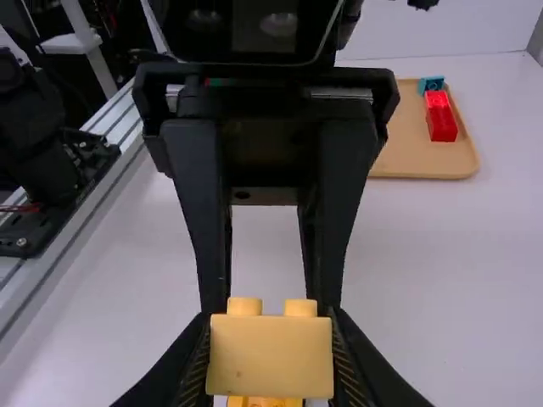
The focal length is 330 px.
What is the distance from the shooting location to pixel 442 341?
28.6 centimetres

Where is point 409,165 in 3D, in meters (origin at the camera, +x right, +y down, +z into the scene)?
(0.184, -0.056, 0.448)

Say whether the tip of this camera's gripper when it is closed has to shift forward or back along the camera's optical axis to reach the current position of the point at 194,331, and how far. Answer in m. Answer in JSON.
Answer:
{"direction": "back", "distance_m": 0.018}

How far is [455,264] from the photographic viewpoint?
1.106 feet

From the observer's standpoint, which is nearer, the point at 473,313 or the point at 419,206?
the point at 473,313

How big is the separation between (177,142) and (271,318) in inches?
2.50

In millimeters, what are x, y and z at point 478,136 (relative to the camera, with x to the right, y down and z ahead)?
(300, -104, 481)

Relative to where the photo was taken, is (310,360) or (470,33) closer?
(310,360)

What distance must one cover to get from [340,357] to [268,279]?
0.277 meters

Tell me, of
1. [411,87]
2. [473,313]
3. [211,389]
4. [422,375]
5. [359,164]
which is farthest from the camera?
[411,87]

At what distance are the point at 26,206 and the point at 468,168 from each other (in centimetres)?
55.3

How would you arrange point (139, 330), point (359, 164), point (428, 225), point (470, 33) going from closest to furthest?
point (359, 164) < point (139, 330) < point (428, 225) < point (470, 33)

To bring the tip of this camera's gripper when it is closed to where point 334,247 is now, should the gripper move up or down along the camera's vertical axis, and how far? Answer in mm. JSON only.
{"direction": "up", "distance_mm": 22}

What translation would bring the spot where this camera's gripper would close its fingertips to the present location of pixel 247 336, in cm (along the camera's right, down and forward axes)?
(-0.7, -0.2, -1.0)

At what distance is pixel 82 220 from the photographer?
0.411 m

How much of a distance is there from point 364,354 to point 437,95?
580 millimetres

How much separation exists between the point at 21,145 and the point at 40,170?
45mm

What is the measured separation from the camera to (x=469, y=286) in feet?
1.047

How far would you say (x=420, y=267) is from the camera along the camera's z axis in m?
0.339

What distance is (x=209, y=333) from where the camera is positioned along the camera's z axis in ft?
0.275

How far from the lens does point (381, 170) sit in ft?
1.464

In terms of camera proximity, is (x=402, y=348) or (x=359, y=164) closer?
(x=359, y=164)

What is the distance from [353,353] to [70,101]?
119.4 cm

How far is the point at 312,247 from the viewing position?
0.141 metres

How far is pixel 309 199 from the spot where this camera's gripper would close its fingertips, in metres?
0.062

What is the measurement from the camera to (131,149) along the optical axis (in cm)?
50.6

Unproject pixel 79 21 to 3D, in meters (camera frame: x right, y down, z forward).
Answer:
(-0.554, -0.533, 0.943)
